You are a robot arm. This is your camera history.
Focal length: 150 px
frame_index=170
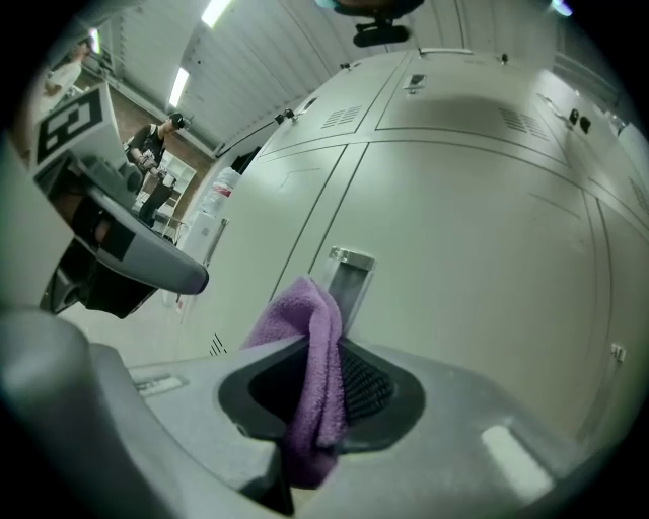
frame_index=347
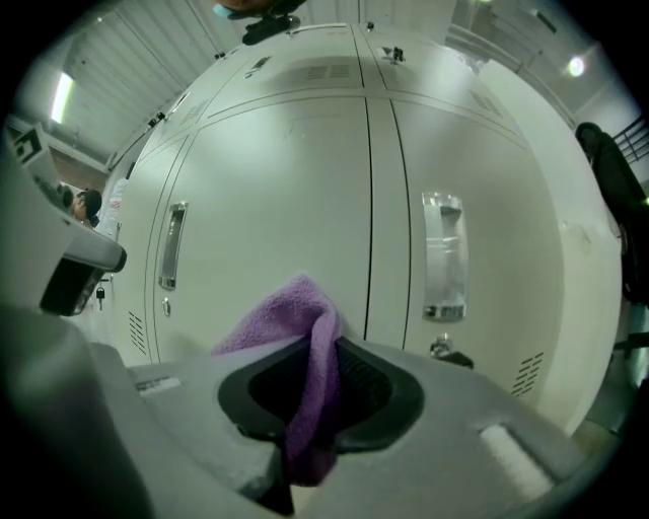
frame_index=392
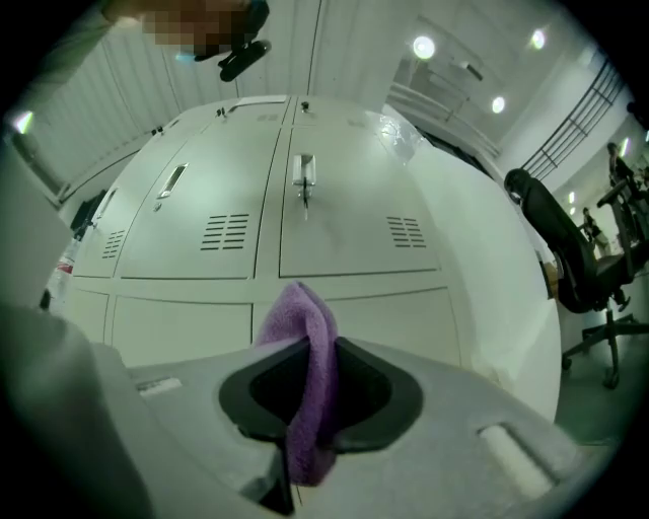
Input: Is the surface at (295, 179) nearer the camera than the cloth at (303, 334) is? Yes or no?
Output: no
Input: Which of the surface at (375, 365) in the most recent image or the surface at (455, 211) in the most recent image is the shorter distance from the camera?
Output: the surface at (375, 365) in the most recent image
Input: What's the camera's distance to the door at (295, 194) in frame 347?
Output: 0.126 m
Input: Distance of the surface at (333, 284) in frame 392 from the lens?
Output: 0.193 m
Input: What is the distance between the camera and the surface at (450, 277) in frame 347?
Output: 0.104 m
